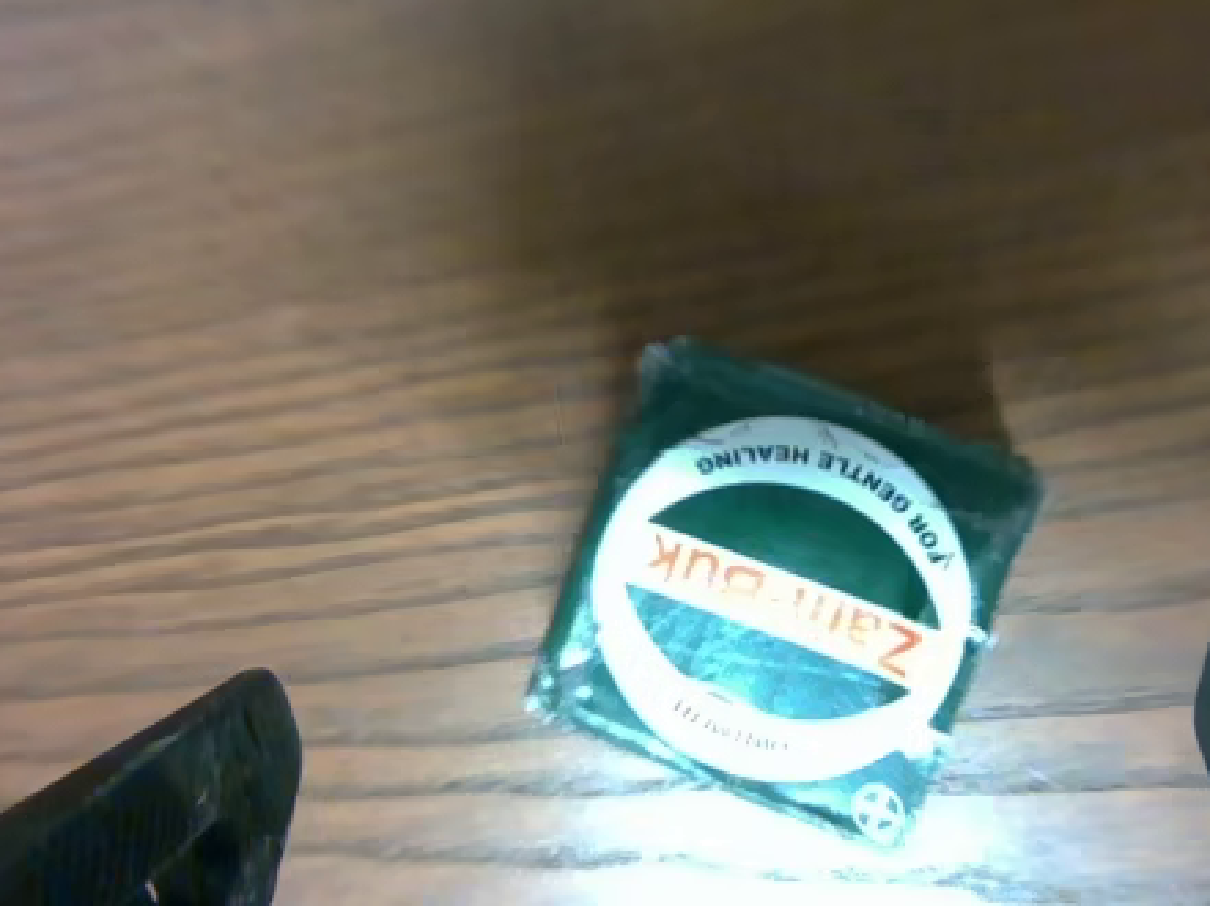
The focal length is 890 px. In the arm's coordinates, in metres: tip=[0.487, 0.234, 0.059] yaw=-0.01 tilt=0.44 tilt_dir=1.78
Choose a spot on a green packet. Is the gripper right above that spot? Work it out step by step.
Green packet: pixel (769, 635)
Where the gripper would land: (748, 643)
Gap right in the image: about 0.004 m
Gap up in the image: about 0.001 m
Image right, in the arm's axes = (cos(yaw), sin(yaw)) = (cos(-0.01), sin(-0.01)) = (1.000, -0.010)
Image up, in the arm's axes = (-sin(yaw), cos(yaw)) = (0.010, 1.000)
Move = gap right * image right + gap up * image up = 0.004 * (1.000, -0.010) + 0.001 * (0.010, 1.000) = (0.004, 0.001) m
New position = tip + move = (0.487, 0.234) + (0.004, 0.001) = (0.491, 0.235) m
Distance to move = sqrt(0.004^2 + 0.001^2) = 0.004 m
Lined up (within 0.02 m)? 0.004 < 0.02, so yes
